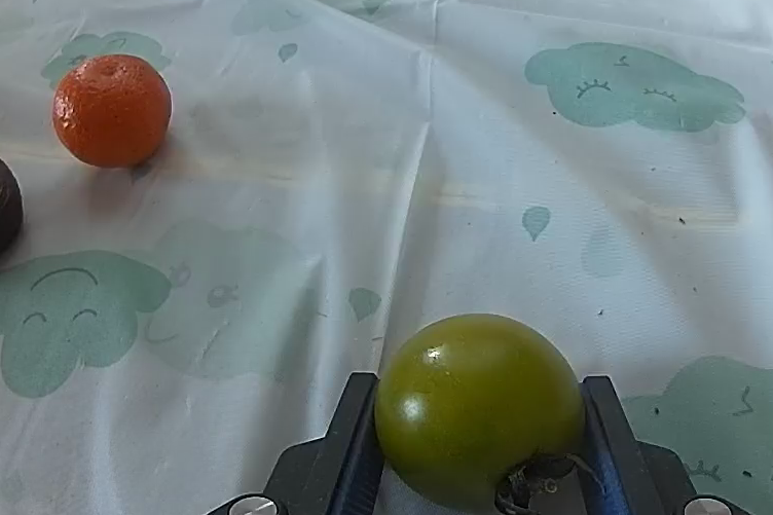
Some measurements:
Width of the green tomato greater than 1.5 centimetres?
Yes.
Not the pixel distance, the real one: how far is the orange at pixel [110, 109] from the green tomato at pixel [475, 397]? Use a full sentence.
The Euclidean distance from the orange at pixel [110, 109] to the green tomato at pixel [475, 397] measures 13.6 centimetres.
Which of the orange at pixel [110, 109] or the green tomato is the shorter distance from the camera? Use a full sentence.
Looking at the orange at pixel [110, 109] and the green tomato, what sits nearer the lens is the green tomato.
